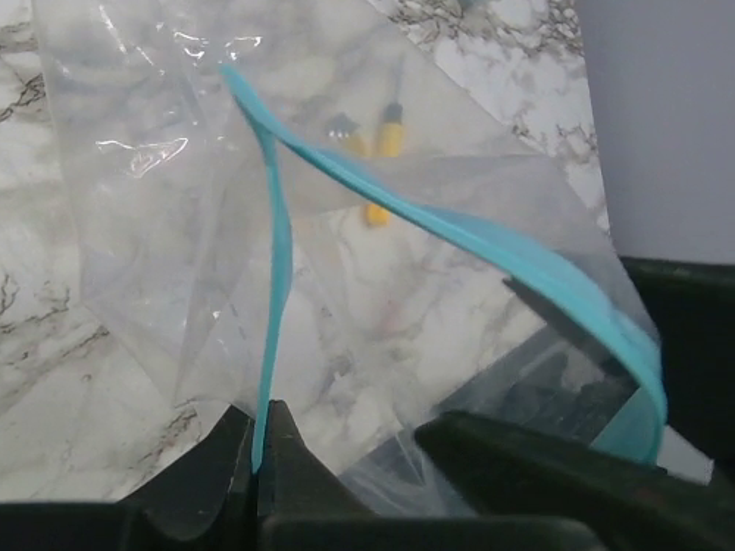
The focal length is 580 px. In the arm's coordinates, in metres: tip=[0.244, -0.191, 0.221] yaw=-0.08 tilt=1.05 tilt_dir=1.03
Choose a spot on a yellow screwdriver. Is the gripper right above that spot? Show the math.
Yellow screwdriver: pixel (390, 141)
Going straight down, the gripper lands at: (41, 381)
Error right in the image ≈ 0.267 m
Error up in the image ≈ 0.187 m
Image right, in the arm's axes = (cos(yaw), sin(yaw)) = (cos(-0.08), sin(-0.08)) = (0.997, -0.080)
Image up, in the arm's axes = (-sin(yaw), cos(yaw)) = (0.080, 0.997)
Move = error right × image right + error up × image up = 0.267 × (0.997, -0.080) + 0.187 × (0.080, 0.997) = (0.281, 0.165) m
Goal = tip + move = (0.244, -0.191) + (0.281, 0.165) = (0.525, -0.026) m
Length of the move = √(0.281² + 0.165²) = 0.326 m
Lined up (within 0.02 m)? 0.326 ≥ 0.02, so no
